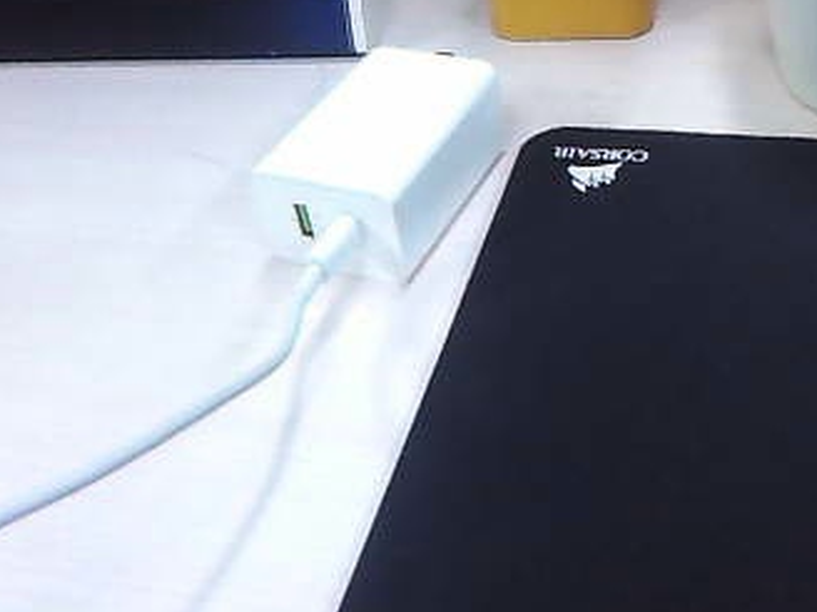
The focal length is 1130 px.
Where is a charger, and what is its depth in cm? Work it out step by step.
Pixel: (392, 150)
Opposite edges: (315, 108), (457, 213)
Size in the image = √((457 - 315)² + (213 - 108)²) = 177 px
Physical size ≈ 5.1 cm
Depth = focal length · physical size / size in the image = 1130 · 5.1 / 177 = 32.6 cm
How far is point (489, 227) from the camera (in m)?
0.32
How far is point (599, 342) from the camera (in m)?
0.28
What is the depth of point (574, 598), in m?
0.22
